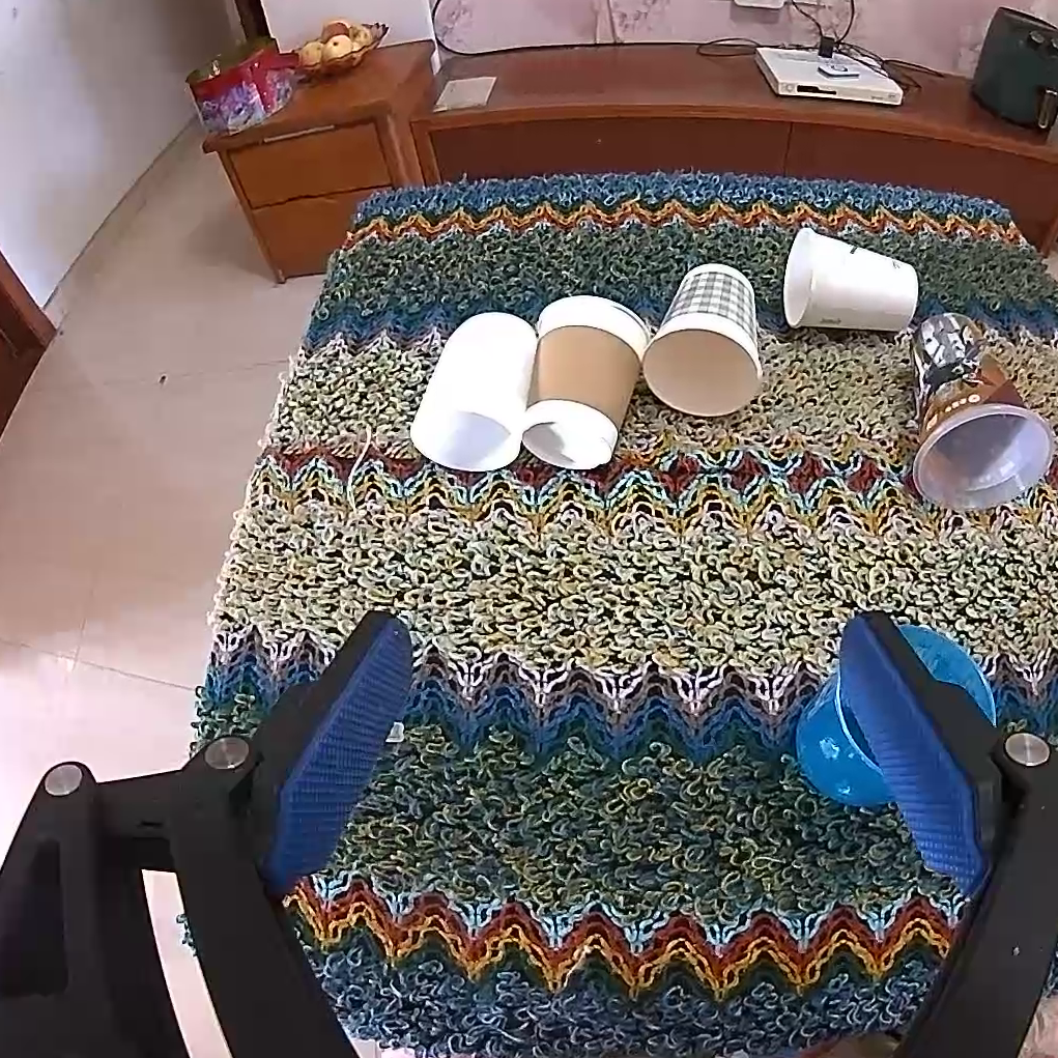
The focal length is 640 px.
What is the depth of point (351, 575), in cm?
35.4
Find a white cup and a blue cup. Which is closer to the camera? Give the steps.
White cup: at (470, 419), depth ≈ 36.0 cm
Blue cup: at (833, 755), depth ≈ 24.6 cm
Comparison: 24.6 < 36.0
Closer: blue cup
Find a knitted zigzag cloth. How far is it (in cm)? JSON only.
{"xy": [592, 854], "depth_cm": 26.8}
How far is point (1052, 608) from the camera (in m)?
0.33
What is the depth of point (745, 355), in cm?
36.5
